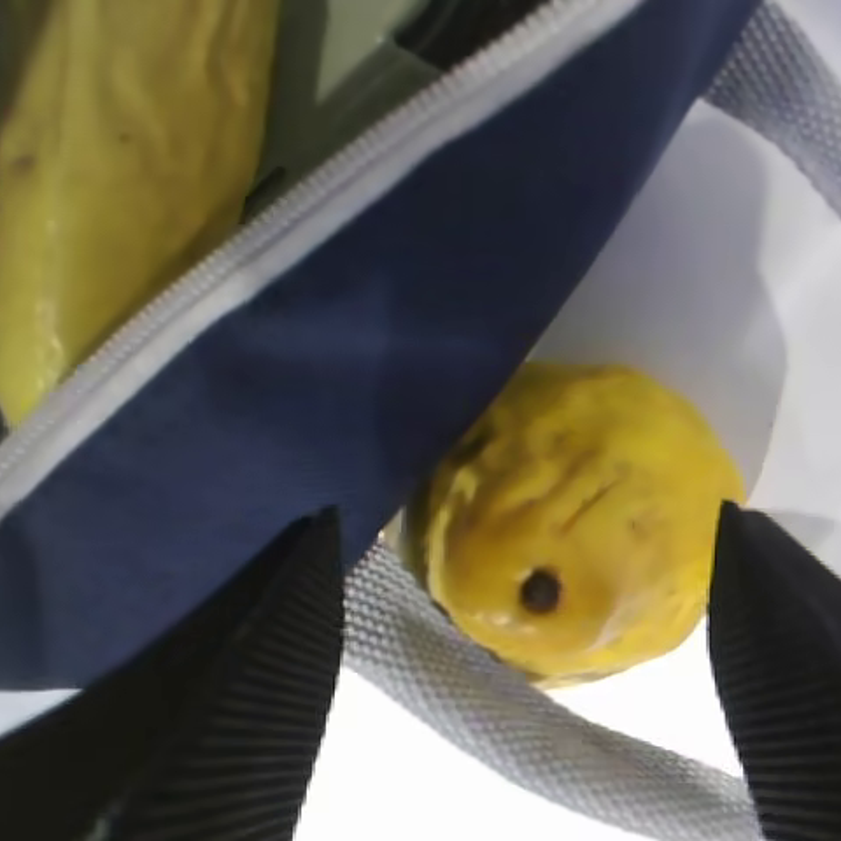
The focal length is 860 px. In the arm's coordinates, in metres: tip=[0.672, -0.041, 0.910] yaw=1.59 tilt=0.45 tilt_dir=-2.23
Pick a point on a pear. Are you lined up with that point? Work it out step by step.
Pear: pixel (580, 508)
Spot straight below the gripper: (556, 533)
Offset right in the picture ≈ 0.002 m
Offset up in the picture ≈ 0.003 m
Picture right, in the arm's axes = (cos(yaw), sin(yaw)) = (cos(1.59), sin(1.59)) = (-0.019, 1.000)
Picture up, in the arm's axes = (-sin(yaw), cos(yaw)) = (-1.000, -0.019)
Move = offset right × picture right + offset up × picture up = 0.002 × (-0.019, 1.000) + 0.003 × (-1.000, -0.019) = (-0.003, 0.002) m
New position = tip + move = (0.672, -0.041) + (-0.003, 0.002) = (0.669, -0.039) m
Distance to move = √((-0.003)² + 0.002²) = 0.004 m
Lined up (within 0.02 m)? 0.004 < 0.02, so yes
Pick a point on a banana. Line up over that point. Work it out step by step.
Banana: pixel (106, 193)
Spot straight below the gripper: (556, 533)
Offset right in the picture ≈ -0.066 m
Offset up in the picture ≈ 0.053 m
Picture right, in the arm's axes = (cos(yaw), sin(yaw)) = (cos(1.59), sin(1.59)) = (-0.019, 1.000)
Picture up, in the arm's axes = (-sin(yaw), cos(yaw)) = (-1.000, -0.019)
Move = offset right × picture right + offset up × picture up = -0.066 × (-0.019, 1.000) + 0.053 × (-1.000, -0.019) = (-0.052, -0.067) m
New position = tip + move = (0.672, -0.041) + (-0.052, -0.067) = (0.620, -0.108) m
Distance to move = √((-0.052)² + (-0.067)²) = 0.085 m
Lined up to begin with (within 0.02 m)? 0.085 ≥ 0.02, so no
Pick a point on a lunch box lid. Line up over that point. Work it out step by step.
Lunch box lid: pixel (342, 63)
Spot straight below the gripper: (556, 533)
Offset right in the picture ≈ -0.048 m
Offset up in the picture ≈ 0.079 m
Picture right, in the arm's axes = (cos(yaw), sin(yaw)) = (cos(1.59), sin(1.59)) = (-0.019, 1.000)
Picture up, in the arm's axes = (-sin(yaw), cos(yaw)) = (-1.000, -0.019)
Move = offset right × picture right + offset up × picture up = -0.048 × (-0.019, 1.000) + 0.079 × (-1.000, -0.019) = (-0.078, -0.050) m
New position = tip + move = (0.672, -0.041) + (-0.078, -0.050) = (0.594, -0.091) m
Distance to move = √((-0.078)² + (-0.050)²) = 0.093 m
Lined up to begin with (within 0.02 m)? 0.093 ≥ 0.02, so no
